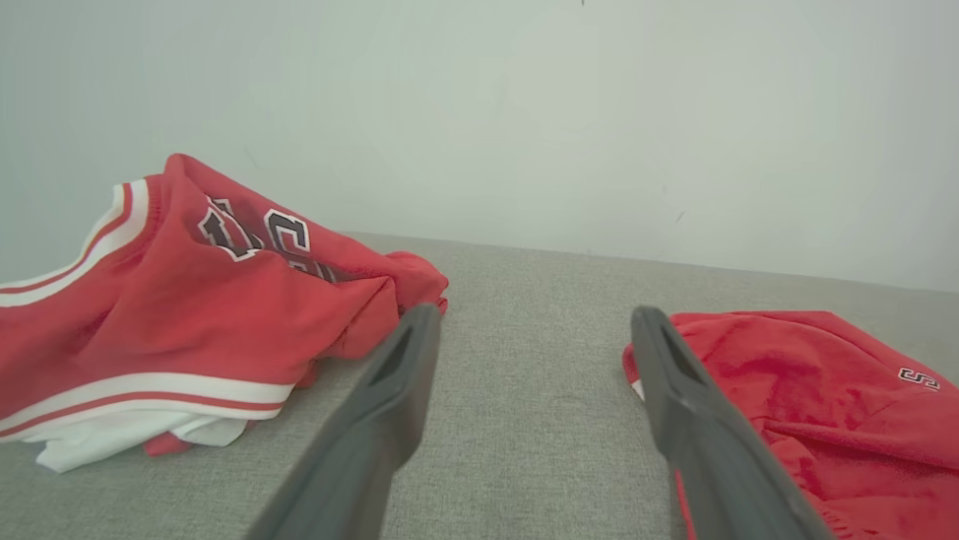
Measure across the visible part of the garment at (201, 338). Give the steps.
Real span ≈ 13.3 cm
Opposite edges: (114, 196), (252, 420)
Span in the image = √((252 − 114)² + (420 − 196)²) = 263 px
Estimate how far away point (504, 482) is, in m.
0.238
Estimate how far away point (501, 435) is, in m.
0.261
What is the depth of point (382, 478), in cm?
7.8
